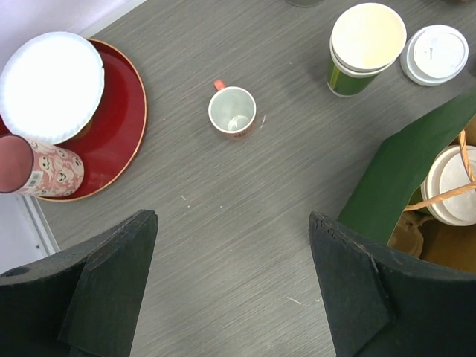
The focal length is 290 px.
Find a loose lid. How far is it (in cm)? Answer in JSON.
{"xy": [439, 53], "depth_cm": 44.2}
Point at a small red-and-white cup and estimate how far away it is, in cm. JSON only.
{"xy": [233, 111], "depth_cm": 47.6}
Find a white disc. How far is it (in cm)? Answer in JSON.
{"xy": [52, 85], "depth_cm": 53.0}
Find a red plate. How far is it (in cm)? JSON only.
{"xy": [123, 111], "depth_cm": 52.9}
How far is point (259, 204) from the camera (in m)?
0.481
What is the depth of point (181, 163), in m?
0.506
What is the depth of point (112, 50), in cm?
52.3
